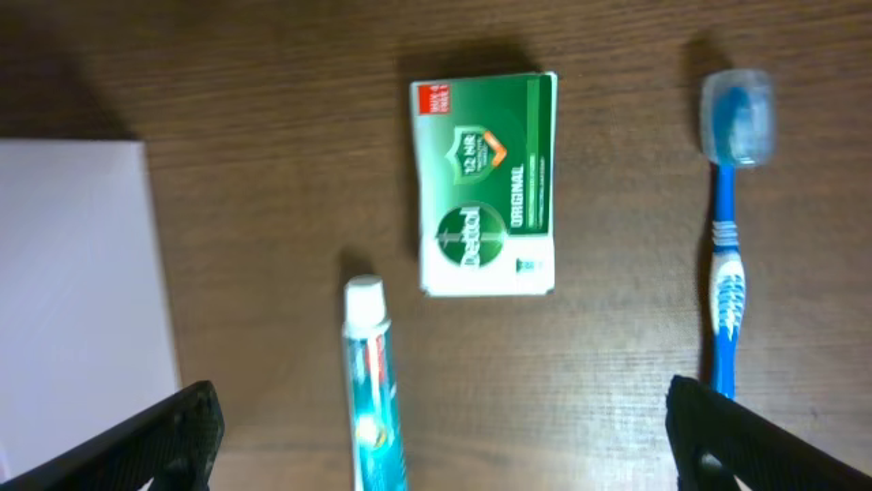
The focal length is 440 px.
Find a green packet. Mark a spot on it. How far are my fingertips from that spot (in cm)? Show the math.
Where the fingertips would meet: at (431, 406), depth ≈ 9.5 cm
Green packet: at (483, 117), depth ≈ 17.1 cm
Forward = object depth - fingertip depth = 17.1 - 9.5 = 7.6 cm
Right of the fingertips ≈ 2.0 cm
Down from the fingertips ≈ -8.4 cm
Straight-line distance = sqrt(forward^2 + right^2 + down^2) = sqrt(7.6^2 + 2.0^2 + (-8.4)^2) = 11.5 cm
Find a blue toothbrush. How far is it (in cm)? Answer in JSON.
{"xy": [737, 115], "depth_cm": 16.9}
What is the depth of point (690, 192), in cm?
19.7
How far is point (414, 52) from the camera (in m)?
0.195
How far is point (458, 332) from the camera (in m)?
0.221
